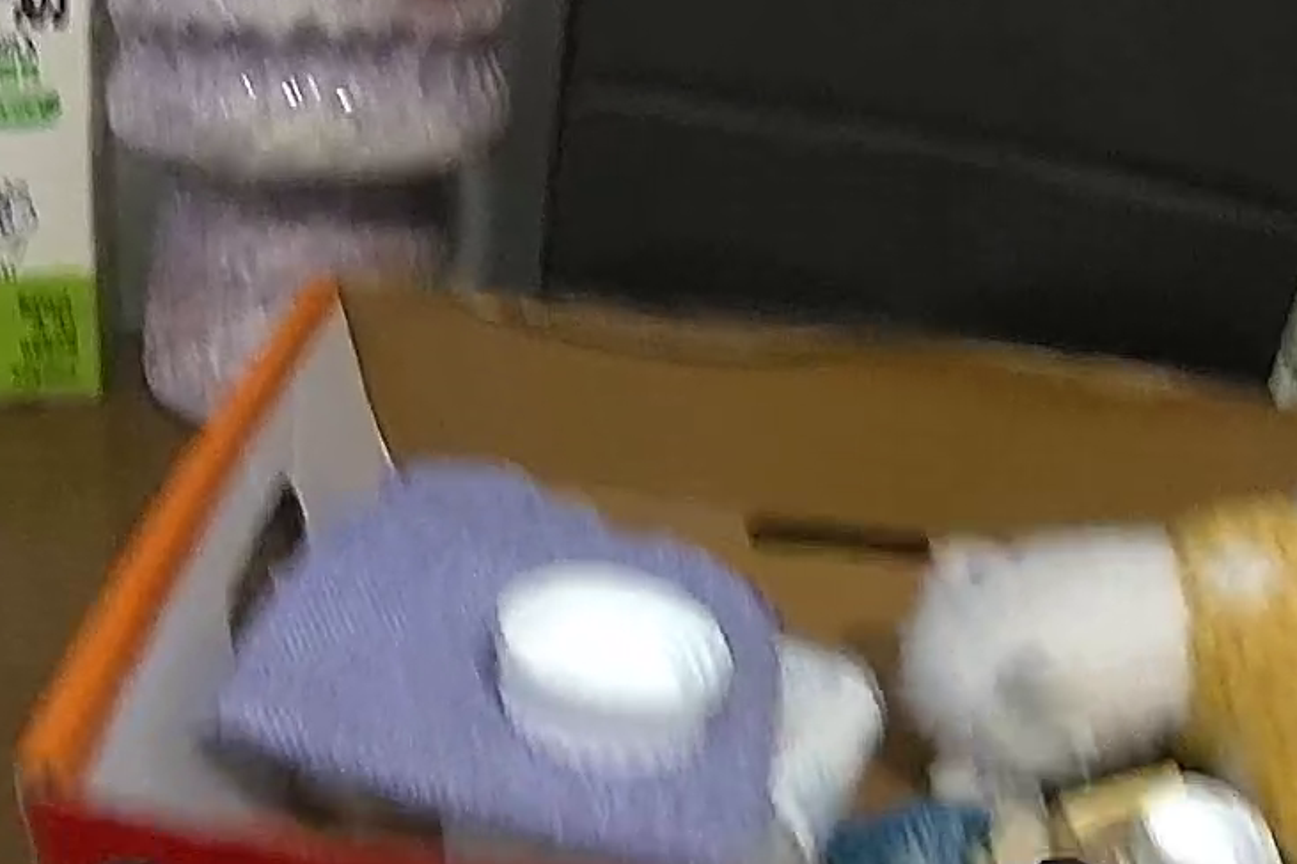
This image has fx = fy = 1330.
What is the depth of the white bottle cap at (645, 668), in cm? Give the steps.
Real size ≈ 4.2 cm
Edge pixels: (497, 668), (731, 668)
Size in the image = 731 - 497 = 234 px
Depth = focal length × real size / size in the image = 1330 × 4.2 / 234 = 23.9 cm
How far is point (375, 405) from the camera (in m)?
0.393
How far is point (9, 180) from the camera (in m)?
0.403
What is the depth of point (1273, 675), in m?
0.260
